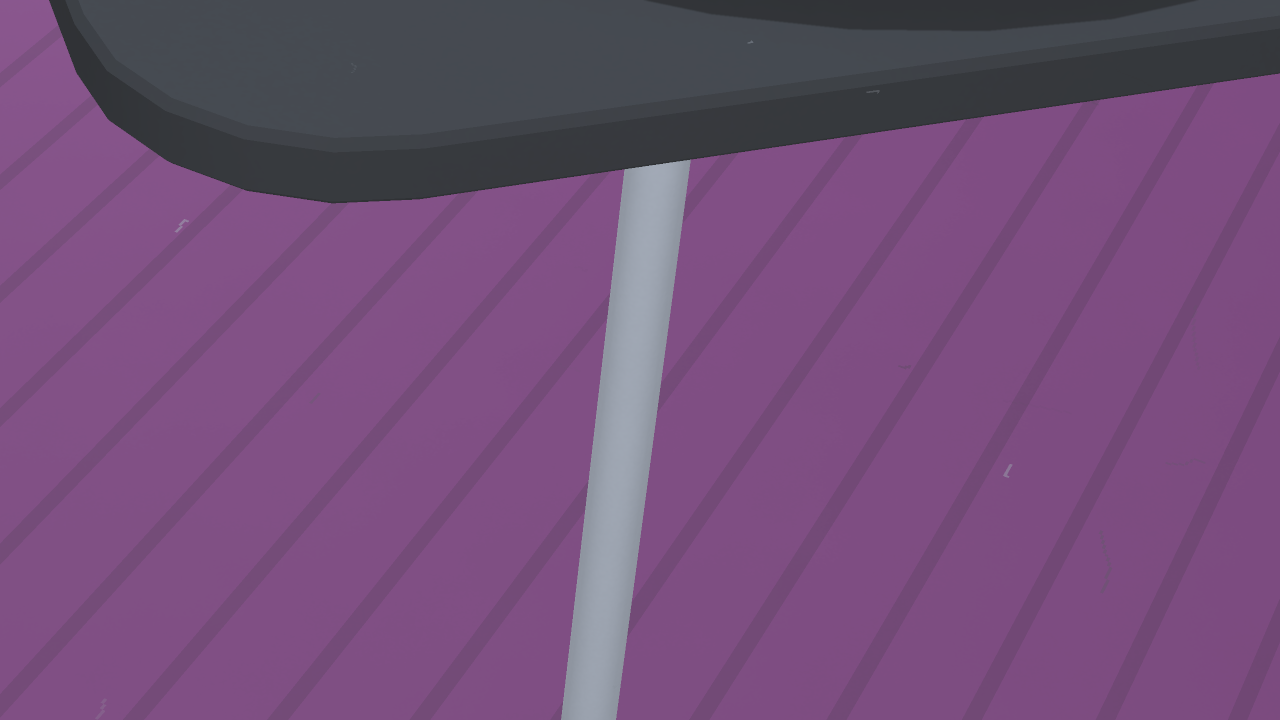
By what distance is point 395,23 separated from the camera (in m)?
0.293

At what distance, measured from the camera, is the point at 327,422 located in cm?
68.5

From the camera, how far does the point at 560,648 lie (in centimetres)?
63.5

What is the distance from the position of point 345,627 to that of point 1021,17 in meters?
0.359

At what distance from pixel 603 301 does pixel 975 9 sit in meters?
0.428

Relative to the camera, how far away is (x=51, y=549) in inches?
25.34

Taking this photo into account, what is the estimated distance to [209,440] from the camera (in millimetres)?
676

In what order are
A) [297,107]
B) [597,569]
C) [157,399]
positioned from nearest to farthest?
[297,107], [597,569], [157,399]

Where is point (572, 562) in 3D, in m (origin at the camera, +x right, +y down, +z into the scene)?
(-0.016, 0.047, 0.656)

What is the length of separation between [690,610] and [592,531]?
0.189 m

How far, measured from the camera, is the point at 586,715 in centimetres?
48.9

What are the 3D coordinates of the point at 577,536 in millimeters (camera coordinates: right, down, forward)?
(-15, 41, 663)

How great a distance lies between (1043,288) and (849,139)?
7.7 cm

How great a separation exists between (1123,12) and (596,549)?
0.181m

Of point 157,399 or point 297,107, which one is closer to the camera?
point 297,107

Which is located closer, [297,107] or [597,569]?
[297,107]

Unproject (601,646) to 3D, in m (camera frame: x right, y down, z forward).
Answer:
(-0.006, 0.048, 0.478)

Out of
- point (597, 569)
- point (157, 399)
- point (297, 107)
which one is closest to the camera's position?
point (297, 107)

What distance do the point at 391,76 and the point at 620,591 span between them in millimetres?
198

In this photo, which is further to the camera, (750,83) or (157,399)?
(157,399)

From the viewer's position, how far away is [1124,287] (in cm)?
75.5

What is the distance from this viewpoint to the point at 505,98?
285 millimetres

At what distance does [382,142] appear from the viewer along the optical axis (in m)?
0.278
